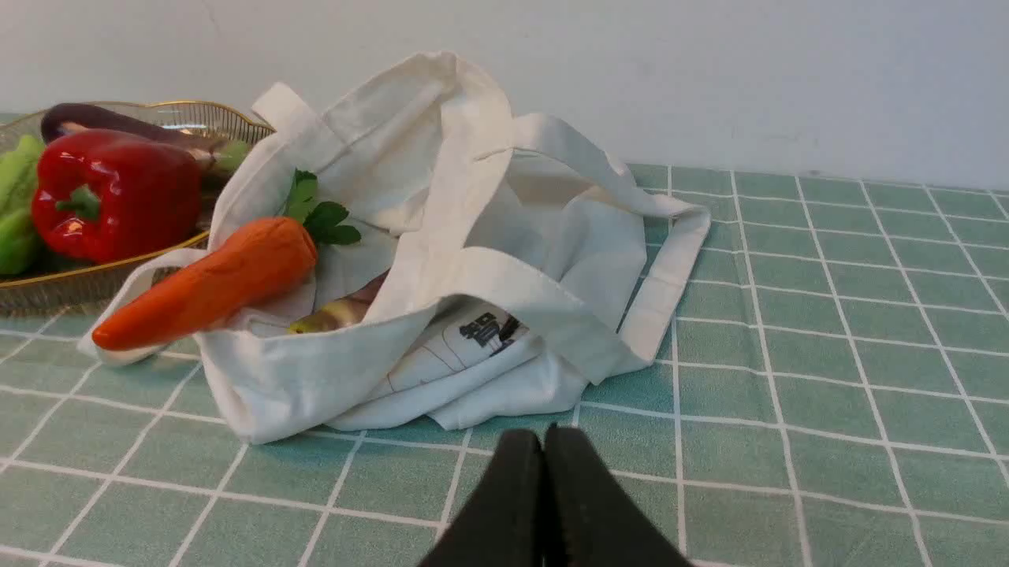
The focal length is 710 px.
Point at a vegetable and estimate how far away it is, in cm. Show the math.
Location: (117, 198)
Endpoints: (107, 261), (127, 133)
Size in the image = √((127 - 107)² + (261 - 133)²) = 130 px
True size ≈ 7.5 cm
Depth = focal length × true size / size in the image = 710 × 7.5 / 130 = 41.0 cm
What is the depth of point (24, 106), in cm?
61.0
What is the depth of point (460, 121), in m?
0.416
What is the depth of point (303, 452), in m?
0.318
